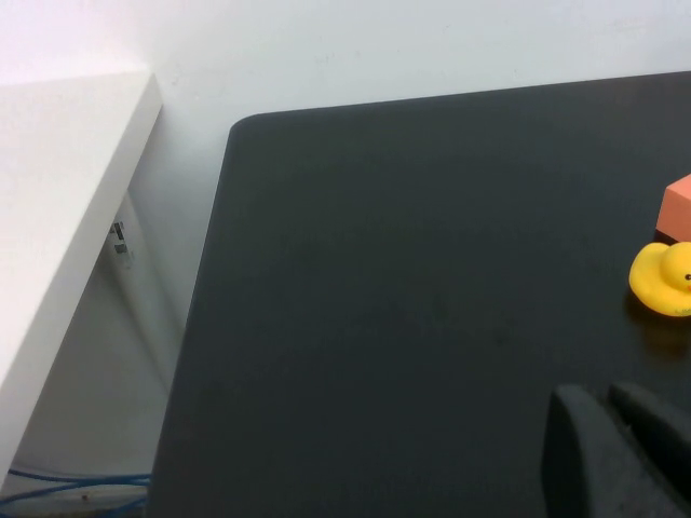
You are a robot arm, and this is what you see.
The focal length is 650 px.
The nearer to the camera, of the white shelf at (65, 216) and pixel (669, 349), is pixel (669, 349).
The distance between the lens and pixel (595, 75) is 655 millimetres.
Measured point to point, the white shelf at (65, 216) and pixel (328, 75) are 300 millimetres apart.
